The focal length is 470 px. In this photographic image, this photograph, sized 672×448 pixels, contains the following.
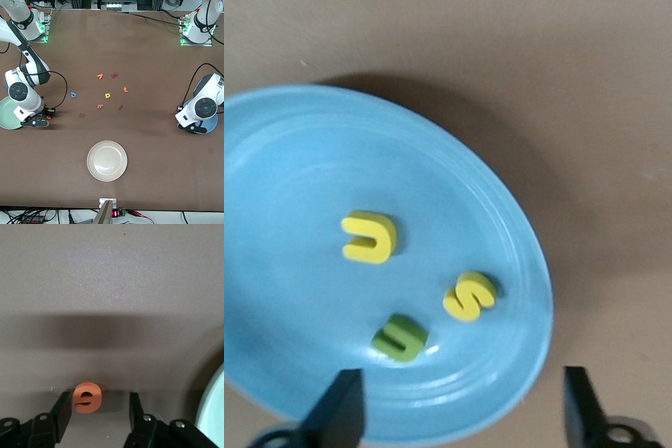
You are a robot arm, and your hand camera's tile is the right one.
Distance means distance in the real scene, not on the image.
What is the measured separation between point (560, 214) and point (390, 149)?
0.081m

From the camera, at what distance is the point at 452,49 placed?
0.190 metres

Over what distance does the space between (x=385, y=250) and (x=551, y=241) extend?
78mm

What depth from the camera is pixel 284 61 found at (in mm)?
210

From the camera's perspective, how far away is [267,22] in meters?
0.203

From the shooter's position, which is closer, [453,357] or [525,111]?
[525,111]

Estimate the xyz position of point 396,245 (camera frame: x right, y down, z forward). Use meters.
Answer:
(-0.024, 0.010, 0.232)

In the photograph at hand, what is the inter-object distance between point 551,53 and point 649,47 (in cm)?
3.8

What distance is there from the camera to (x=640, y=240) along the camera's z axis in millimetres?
208

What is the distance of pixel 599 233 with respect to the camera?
0.691 feet

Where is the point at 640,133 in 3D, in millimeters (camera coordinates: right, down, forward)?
(80, -37, 187)

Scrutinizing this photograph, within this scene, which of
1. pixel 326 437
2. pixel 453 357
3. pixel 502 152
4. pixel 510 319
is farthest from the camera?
pixel 453 357

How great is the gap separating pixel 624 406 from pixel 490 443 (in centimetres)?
8.6

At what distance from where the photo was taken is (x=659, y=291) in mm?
217

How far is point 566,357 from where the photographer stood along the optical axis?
0.810ft

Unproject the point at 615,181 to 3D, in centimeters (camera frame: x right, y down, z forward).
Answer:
(7.3, -1.8, 19.8)

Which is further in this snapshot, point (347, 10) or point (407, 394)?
point (407, 394)

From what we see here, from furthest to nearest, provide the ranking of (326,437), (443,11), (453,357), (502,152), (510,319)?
(453,357) → (510,319) → (502,152) → (443,11) → (326,437)

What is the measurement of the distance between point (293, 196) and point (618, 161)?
15.1 cm

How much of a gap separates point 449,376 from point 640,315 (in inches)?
4.16

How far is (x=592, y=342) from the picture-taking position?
0.239 metres

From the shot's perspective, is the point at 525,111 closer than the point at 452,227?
Yes

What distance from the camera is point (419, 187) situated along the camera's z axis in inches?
8.37
